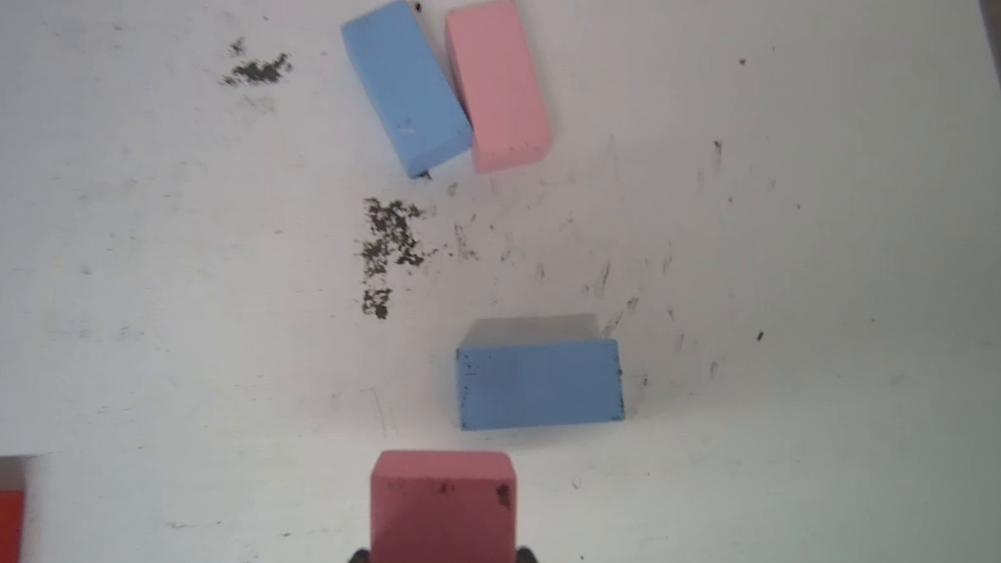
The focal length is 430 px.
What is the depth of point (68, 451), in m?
0.161
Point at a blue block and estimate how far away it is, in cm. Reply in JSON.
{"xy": [389, 51], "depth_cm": 17.1}
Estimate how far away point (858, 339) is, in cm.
17.6
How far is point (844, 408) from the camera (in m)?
0.172
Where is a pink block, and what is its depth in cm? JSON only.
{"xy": [444, 498], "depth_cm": 8.3}
